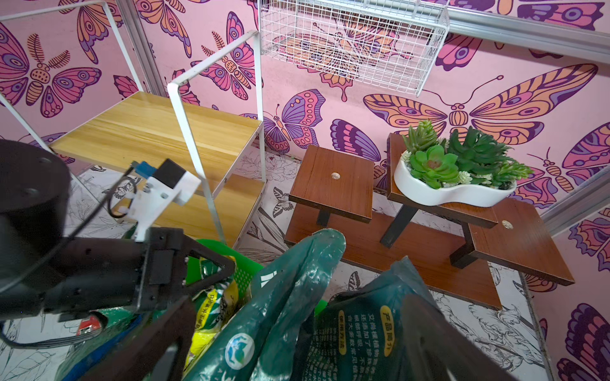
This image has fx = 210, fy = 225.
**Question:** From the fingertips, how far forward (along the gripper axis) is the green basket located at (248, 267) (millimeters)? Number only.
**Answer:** 209

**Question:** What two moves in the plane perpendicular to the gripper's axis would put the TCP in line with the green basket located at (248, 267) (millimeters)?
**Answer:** left by 90, down by 194

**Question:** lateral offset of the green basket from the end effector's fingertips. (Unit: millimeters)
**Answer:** left by 90

